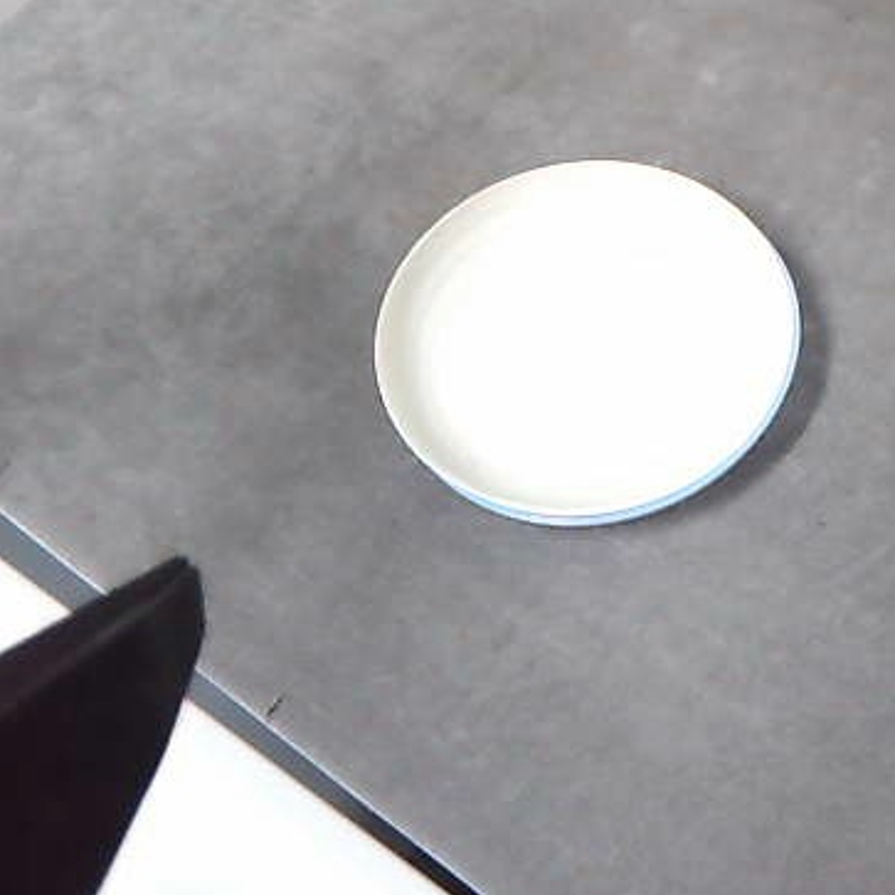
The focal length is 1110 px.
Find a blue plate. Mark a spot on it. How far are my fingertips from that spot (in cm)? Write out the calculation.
Where the fingertips would meet: pixel (618, 591), depth ≈ 12.3 cm
Blue plate: pixel (750, 432), depth ≈ 49.8 cm
Forward = object depth - fingertip depth = 49.8 - 12.3 = 37.5 cm
Right of the fingertips ≈ 6.2 cm
Down from the fingertips ≈ 1.9 cm
Distance = sqrt(forward^2 + right^2 + down^2) = sqrt(37.5^2 + 6.2^2 + 1.9^2) = 38.1 cm
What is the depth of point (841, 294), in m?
0.55
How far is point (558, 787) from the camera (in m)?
0.45
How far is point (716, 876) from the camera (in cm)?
41.7
